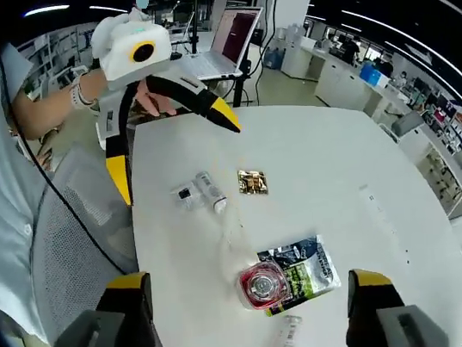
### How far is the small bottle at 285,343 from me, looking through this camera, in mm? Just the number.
198

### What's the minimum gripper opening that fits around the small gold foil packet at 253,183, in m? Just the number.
0.061

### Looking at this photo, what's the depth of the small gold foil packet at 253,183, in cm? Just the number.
40.5

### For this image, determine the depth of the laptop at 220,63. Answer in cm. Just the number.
52.8

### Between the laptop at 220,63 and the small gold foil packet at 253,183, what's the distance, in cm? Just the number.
47.7

